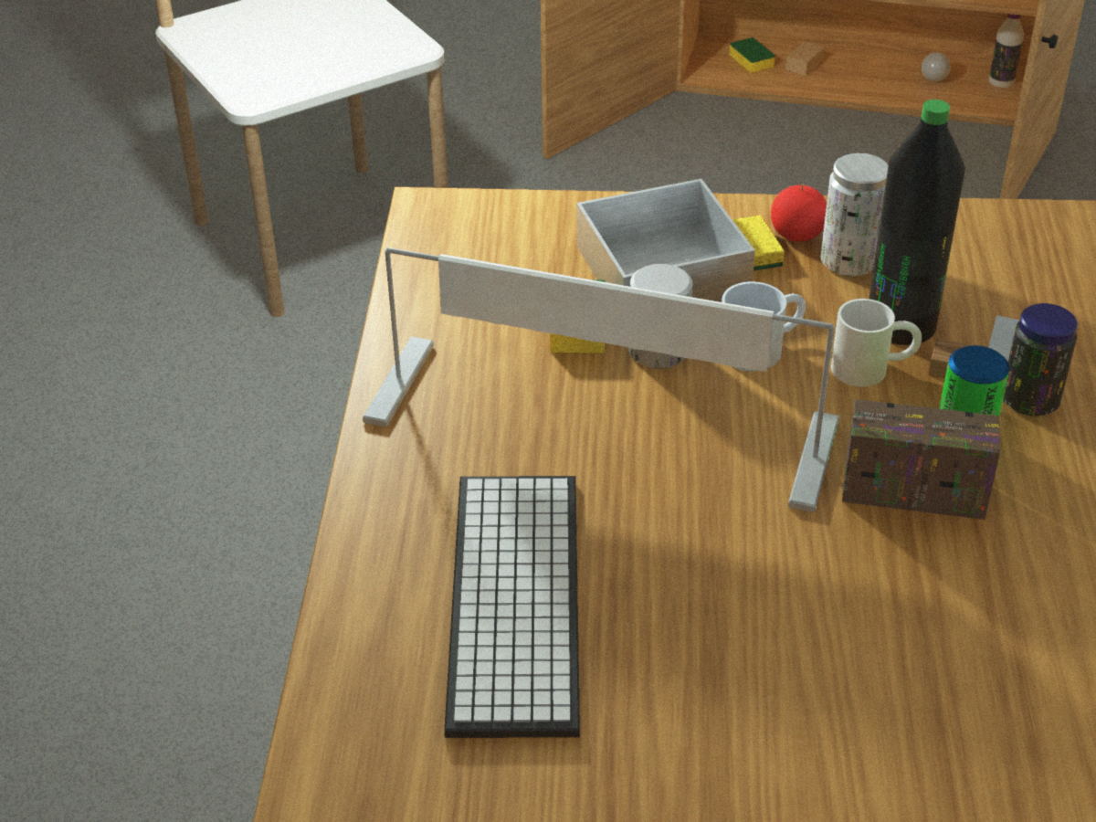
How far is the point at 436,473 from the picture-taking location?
1863 mm

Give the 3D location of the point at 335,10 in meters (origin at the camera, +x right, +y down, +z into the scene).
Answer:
(-0.418, -0.788, 3.226)

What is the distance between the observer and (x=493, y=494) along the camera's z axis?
5.943 feet

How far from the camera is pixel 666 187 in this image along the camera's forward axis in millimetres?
2182

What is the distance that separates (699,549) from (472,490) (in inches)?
10.21

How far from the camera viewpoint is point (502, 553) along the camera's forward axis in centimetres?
174.3

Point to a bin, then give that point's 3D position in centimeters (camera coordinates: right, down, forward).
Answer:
(665, 237), at (15.8, -23.3, 220.8)

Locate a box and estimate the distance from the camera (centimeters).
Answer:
(921, 458), 175.8 centimeters

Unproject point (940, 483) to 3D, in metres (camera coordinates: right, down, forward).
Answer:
(0.425, 0.079, 1.775)

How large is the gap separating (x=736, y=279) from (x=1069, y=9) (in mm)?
1670

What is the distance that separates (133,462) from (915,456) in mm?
1616

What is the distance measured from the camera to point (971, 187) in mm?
3556

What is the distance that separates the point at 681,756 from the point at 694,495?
1.185ft

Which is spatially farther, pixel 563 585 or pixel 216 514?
pixel 216 514

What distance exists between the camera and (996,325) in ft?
6.727

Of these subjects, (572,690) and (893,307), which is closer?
(572,690)

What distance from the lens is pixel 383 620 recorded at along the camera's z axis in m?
1.695

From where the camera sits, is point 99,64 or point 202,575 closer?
point 202,575

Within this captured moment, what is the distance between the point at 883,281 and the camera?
1.992 metres
